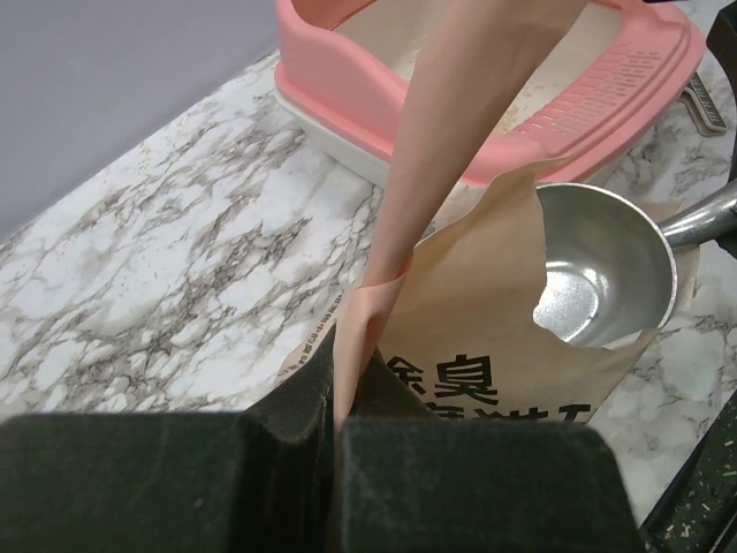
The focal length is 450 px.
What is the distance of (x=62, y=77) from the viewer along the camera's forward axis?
1.803 ft

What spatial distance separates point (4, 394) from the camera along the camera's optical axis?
44.5 centimetres

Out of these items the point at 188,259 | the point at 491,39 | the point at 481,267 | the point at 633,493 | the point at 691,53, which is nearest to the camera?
the point at 491,39

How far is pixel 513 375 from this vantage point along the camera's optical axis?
0.510 feet

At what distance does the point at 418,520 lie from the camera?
30 millimetres

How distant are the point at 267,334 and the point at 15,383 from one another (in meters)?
0.272

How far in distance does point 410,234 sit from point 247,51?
2.368ft

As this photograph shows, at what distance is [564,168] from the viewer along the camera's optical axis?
32.0 cm

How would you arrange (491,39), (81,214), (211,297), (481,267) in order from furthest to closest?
(81,214) → (211,297) → (481,267) → (491,39)

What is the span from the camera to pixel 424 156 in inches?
2.87

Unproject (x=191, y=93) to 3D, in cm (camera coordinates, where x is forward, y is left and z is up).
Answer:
(66.2, 26.6, 27.8)

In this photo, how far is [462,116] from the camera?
6.9 cm

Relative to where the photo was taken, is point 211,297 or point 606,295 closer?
point 606,295

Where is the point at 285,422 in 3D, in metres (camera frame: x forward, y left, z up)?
(0.075, 0.014, -0.023)

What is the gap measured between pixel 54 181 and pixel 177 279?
0.288 metres

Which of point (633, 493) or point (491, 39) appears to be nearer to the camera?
point (491, 39)

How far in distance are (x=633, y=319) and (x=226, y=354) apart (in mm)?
340

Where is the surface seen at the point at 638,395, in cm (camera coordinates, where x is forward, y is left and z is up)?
(31.6, -18.9, -8.0)

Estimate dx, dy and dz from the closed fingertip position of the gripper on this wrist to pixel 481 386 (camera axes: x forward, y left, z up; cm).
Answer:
(0.9, -4.5, -1.8)

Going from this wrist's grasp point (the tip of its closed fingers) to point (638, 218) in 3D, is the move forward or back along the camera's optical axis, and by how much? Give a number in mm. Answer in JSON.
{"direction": "forward", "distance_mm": 26}

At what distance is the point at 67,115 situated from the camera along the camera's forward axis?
57.4cm

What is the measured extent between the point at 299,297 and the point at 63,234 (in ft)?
1.162

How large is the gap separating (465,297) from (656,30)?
37.7cm

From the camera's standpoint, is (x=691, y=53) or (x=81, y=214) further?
(x=81, y=214)

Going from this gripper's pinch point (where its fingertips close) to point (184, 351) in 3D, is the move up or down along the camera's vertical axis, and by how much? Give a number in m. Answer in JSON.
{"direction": "down", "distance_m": 0.047}

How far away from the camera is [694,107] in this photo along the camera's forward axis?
44.2 cm

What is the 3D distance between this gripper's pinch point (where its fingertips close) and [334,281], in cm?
28.2
